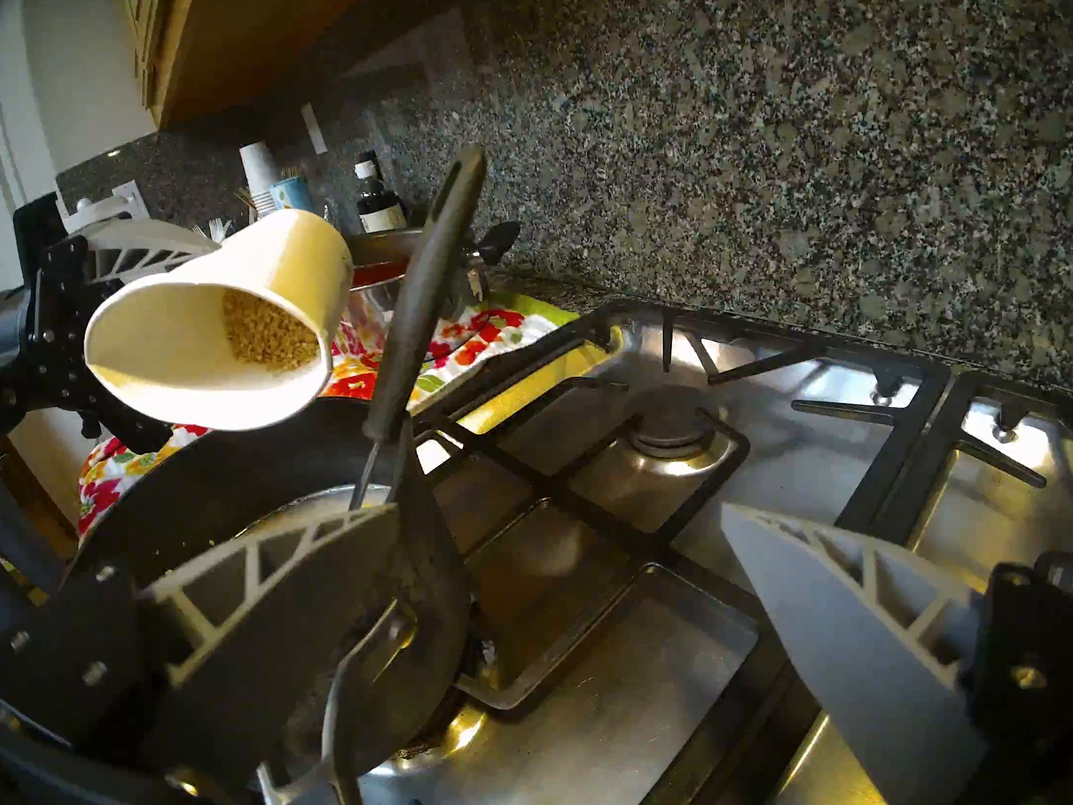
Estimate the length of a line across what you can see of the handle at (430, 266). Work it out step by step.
Real span ≈ 12.3 cm
Edge pixels: (372, 440), (472, 145)
Span in the image = sqrt((472 - 372)^2 + (440 - 145)^2) = 311 px
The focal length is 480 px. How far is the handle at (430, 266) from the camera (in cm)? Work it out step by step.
Distance from the camera = focal length * real span / span in the image = 480 * 12.3 / 311 = 19.0 cm
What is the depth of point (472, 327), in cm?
55.0
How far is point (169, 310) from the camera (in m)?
0.172
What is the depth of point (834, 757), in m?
0.153
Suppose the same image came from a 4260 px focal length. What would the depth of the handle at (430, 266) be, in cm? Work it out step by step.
Distance from the camera = focal length * real span / span in the image = 4260 * 12.3 / 311 = 168.5 cm
